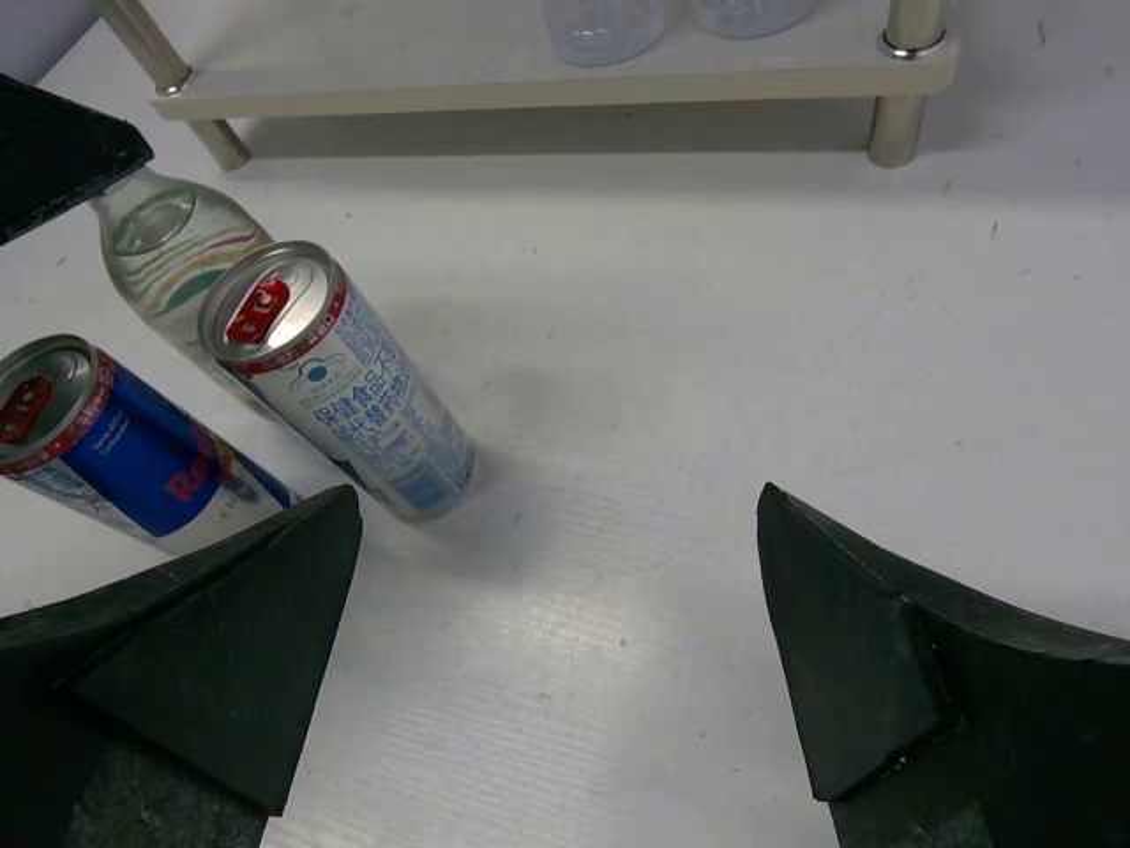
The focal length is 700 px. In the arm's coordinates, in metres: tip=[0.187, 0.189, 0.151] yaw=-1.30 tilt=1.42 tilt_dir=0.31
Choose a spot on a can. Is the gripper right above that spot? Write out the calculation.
Can: pixel (92, 440)
Spot straight below the gripper: (664, 656)
Offset right in the picture ≈ -0.169 m
Offset up in the picture ≈ 0.051 m
Picture right, in the arm's axes = (cos(yaw), sin(yaw)) = (cos(-1.30), sin(-1.30)) = (0.267, -0.964)
Picture up, in the arm's axes = (-sin(yaw), cos(yaw)) = (0.964, 0.267)
Move = offset right × picture right + offset up × picture up = -0.169 × (0.267, -0.964) + 0.051 × (0.964, 0.267) = (0.004, 0.177) m
New position = tip + move = (0.187, 0.189) + (0.004, 0.177) = (0.191, 0.366) m
Distance to move = √(0.004² + 0.177²) = 0.177 m
Lined up (within 0.02 m)? 0.177 ≥ 0.02, so no
